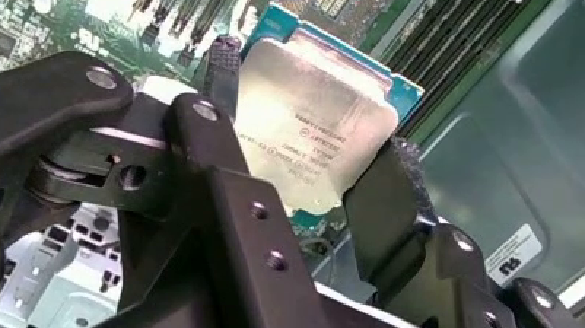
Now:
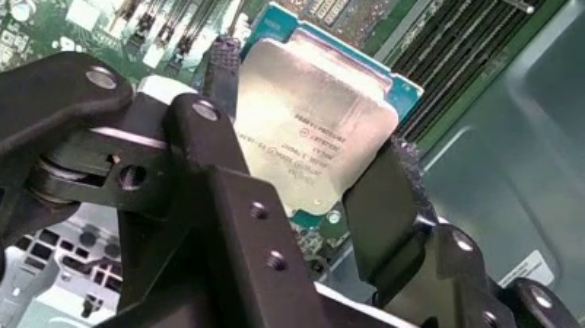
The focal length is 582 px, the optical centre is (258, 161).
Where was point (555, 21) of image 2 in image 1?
[546, 13]
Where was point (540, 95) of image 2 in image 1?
[531, 83]
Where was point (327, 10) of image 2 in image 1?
[331, 3]
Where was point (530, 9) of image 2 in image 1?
[521, 0]
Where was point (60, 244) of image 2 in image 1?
[75, 227]
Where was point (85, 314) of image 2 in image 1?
[103, 289]
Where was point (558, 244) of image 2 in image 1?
[545, 216]
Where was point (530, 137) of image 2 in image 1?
[521, 122]
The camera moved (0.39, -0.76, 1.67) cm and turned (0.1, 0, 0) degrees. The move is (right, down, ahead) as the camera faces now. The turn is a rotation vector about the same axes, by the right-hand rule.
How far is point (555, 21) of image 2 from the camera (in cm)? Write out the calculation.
Same point in image 1: (546, 13)
Lens distortion: small
With the camera's turn undone = (546, 13) rotated by (-0.1, 0, 0) degrees = (546, 14)
Disparity in x = 546 − 555 = -9 px, too small to triangulate
Depth by eye ≈ 26.7 cm
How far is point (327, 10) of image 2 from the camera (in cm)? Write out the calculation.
Same point in image 1: (331, 3)
Lens distortion: small
With the camera's turn undone = (331, 3) rotated by (-0.1, 0, 0) degrees = (331, 4)
Disparity in y = 4 − 10 = -6 px, too small to triangulate
Depth by eye ≈ 26.7 cm
